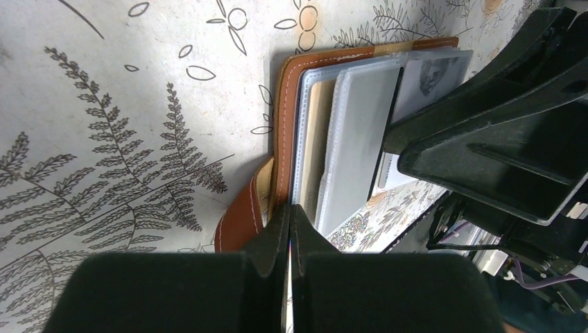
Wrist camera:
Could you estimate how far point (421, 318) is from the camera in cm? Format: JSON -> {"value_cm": 2.9}
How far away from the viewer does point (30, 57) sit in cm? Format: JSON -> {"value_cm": 6.5}
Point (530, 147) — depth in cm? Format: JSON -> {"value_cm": 14.5}
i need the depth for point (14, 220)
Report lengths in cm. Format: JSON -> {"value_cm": 7.7}
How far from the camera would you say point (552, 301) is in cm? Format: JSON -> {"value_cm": 112.5}
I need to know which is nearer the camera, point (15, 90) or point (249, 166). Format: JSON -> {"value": "point (15, 90)"}
